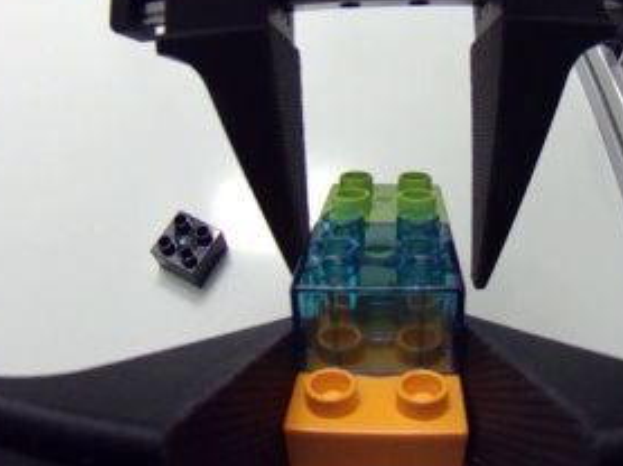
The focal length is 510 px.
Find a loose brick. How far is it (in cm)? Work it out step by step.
Location: (191, 245)
Endpoints: (172, 274), (207, 221)
Apparent span = √((207 − 172)² + (274 − 221)²) = 64 px
Real span ≈ 3.6 cm
Depth = focal length × real span / apparent span = 510 × 3.6 / 64 = 28.7 cm
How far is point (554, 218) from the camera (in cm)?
31.9
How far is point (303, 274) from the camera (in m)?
0.101
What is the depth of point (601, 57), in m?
0.359
